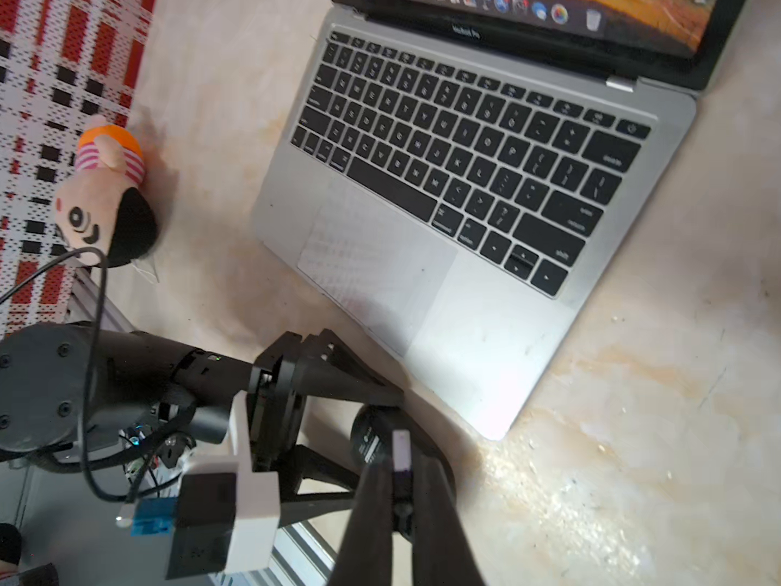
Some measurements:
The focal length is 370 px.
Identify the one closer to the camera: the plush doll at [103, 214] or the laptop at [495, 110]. The laptop is nearer the lens.
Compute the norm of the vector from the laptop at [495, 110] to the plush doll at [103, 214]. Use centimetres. Around 44.8 centimetres.
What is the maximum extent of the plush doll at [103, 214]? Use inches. Around 5.7 inches, longest side.
